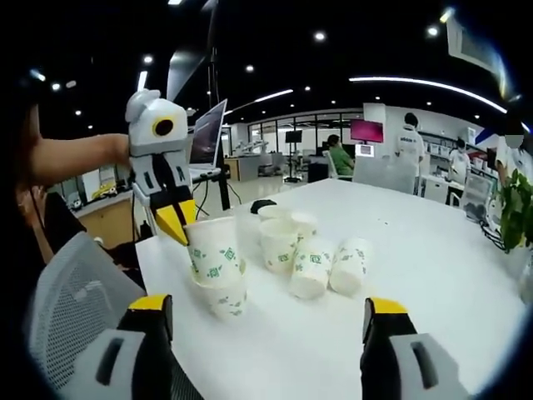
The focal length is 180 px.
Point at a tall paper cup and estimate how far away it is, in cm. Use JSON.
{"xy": [272, 212], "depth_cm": 37.4}
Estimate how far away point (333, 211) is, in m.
0.594
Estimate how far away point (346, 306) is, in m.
0.221
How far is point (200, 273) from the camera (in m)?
0.181
